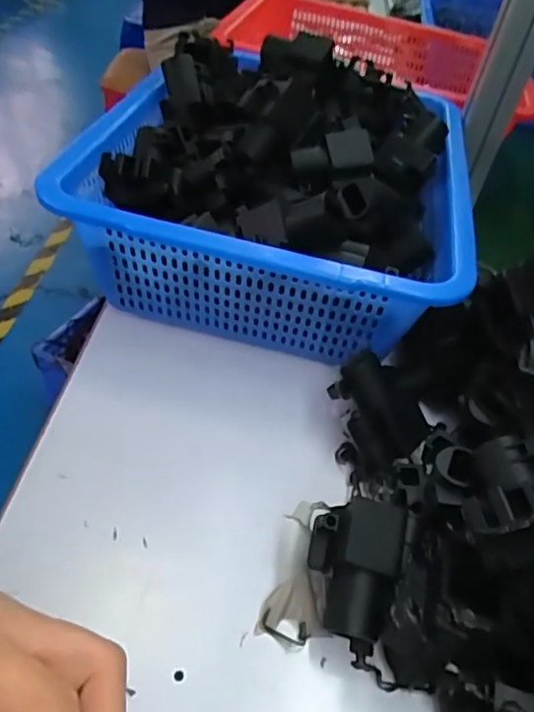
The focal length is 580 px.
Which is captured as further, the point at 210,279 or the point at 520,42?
the point at 520,42

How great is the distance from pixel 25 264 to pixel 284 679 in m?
1.769

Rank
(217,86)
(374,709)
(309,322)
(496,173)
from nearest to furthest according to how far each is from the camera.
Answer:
(374,709), (309,322), (217,86), (496,173)

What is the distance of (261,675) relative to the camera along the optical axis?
301mm

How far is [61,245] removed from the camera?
6.062ft

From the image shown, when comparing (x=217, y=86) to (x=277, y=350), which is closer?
(x=277, y=350)

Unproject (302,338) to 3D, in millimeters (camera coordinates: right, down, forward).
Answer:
(28, -14, 448)

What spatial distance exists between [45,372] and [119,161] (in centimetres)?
93.2

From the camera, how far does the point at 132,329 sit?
479 millimetres

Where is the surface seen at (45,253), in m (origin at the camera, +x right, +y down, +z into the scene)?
(-0.697, -0.322, 1.853)

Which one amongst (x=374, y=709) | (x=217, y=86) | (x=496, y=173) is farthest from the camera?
(x=496, y=173)

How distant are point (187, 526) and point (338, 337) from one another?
0.176m

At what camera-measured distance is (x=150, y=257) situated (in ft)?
1.349

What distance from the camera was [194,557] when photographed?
0.342 metres

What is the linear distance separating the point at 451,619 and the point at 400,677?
66 millimetres

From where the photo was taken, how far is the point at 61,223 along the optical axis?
1.879 metres

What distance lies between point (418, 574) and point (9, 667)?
197 mm

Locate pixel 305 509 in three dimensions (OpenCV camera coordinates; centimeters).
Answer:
(2.3, 8.9, 33.5)

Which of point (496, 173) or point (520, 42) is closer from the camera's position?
point (520, 42)

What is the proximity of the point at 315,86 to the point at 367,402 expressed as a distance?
0.372 metres

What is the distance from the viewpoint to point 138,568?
13.23 inches

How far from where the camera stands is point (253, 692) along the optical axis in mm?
295

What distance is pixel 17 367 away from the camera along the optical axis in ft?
4.771
